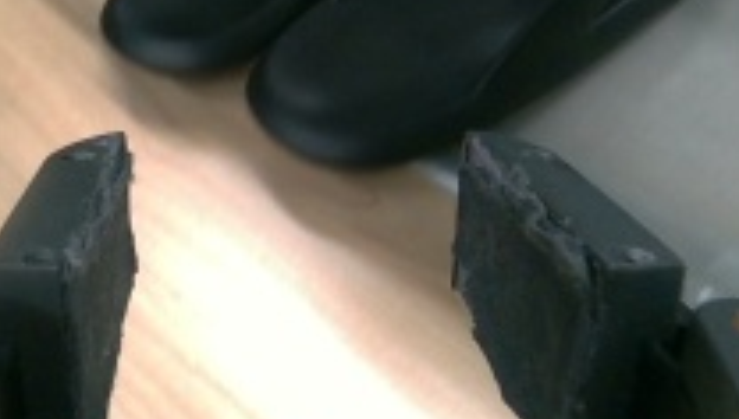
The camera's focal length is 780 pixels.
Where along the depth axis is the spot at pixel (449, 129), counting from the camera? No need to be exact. 30 centimetres
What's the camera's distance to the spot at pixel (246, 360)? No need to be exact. 28 centimetres
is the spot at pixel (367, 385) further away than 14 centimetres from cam yes
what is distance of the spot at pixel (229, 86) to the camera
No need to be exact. 35 centimetres
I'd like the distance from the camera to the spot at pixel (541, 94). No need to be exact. 33 centimetres
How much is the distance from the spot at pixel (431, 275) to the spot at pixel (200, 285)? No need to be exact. 9 centimetres
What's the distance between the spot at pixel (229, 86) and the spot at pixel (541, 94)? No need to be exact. 14 centimetres
